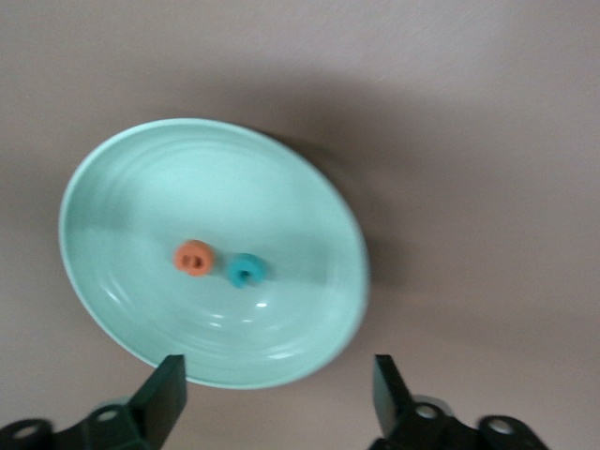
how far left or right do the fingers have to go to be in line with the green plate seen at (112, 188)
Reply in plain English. The sideways correction needed to align the end effector with the green plate seen at (112, 188) is 4.3 in to the left.
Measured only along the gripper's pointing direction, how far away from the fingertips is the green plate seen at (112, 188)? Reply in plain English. Measured along the approach axis, the fingertips are short of the green plate seen at (112, 188) by 2.7 in.
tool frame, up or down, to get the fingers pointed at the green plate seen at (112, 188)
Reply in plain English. In the tool frame, pointing straight at the green plate seen at (112, 188) requires the gripper to move up.
